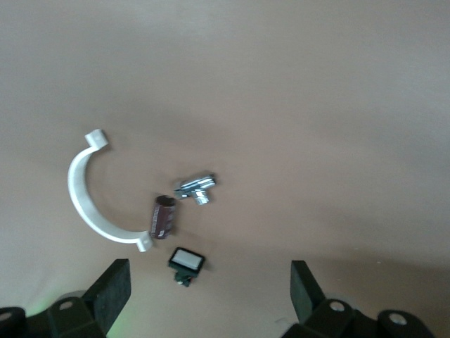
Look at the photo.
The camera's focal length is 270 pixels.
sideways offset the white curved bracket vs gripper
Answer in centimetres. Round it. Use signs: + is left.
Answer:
+23
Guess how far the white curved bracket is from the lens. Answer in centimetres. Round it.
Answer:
43
